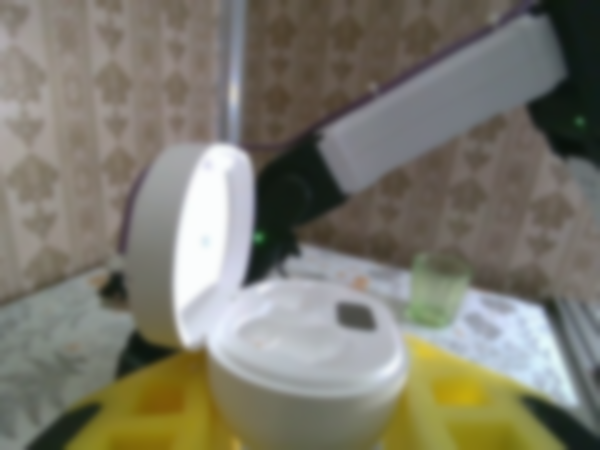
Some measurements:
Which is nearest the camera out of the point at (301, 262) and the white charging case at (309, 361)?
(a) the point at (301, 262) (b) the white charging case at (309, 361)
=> b
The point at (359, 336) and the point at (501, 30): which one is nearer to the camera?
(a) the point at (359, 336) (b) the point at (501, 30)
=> a
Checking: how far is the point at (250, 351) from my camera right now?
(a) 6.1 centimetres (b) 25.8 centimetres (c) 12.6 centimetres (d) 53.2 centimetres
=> a
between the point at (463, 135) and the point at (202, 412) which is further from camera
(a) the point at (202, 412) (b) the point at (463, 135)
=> b
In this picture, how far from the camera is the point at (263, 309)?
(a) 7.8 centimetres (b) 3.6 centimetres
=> a
